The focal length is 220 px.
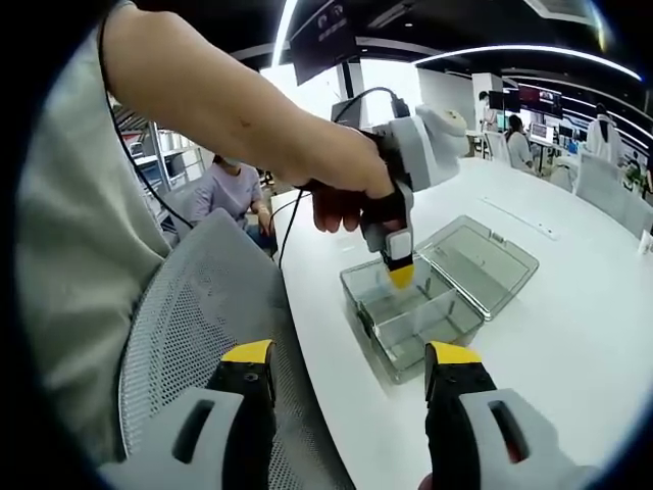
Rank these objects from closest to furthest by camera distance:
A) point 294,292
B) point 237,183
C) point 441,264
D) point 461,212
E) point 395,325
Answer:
point 395,325, point 441,264, point 294,292, point 461,212, point 237,183

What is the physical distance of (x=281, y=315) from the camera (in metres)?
0.31

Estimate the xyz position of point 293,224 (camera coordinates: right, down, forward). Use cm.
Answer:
(-13.3, -6.4, 56.3)

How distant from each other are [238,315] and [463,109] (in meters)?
5.70

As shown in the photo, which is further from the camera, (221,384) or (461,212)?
(461,212)

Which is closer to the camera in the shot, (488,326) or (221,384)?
(221,384)

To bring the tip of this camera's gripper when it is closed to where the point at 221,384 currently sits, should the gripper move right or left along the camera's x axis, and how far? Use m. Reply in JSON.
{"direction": "left", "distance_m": 0.060}

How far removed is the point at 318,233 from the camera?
19.70 inches

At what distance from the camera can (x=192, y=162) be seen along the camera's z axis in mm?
2527

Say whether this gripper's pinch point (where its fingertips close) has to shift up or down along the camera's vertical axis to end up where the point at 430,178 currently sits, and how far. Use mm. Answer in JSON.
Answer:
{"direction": "up", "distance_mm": 116}

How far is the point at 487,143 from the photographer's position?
1.66m

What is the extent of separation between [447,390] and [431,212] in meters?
0.51

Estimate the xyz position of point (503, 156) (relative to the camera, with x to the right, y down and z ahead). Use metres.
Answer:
(1.494, -0.850, 1.455)

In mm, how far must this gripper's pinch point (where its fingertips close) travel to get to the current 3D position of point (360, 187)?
110

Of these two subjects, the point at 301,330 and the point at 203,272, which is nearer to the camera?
the point at 203,272

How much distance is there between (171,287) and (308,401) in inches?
7.61

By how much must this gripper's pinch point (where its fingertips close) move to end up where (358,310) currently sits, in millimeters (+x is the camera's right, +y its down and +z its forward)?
(7, 18, 117)

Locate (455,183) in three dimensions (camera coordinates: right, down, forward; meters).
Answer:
(0.411, -0.237, 0.686)

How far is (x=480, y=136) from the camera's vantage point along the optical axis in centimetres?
273.3

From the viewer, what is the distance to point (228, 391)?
0.197 ft

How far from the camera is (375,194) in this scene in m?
0.17

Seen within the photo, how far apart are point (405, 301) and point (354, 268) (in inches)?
3.42

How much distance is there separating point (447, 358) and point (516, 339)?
8.57 inches

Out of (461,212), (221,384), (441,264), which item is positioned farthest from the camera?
(461,212)

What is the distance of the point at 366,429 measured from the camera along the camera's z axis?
15.5 cm

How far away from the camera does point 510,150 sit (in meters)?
1.35

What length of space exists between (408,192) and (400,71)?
4753 millimetres
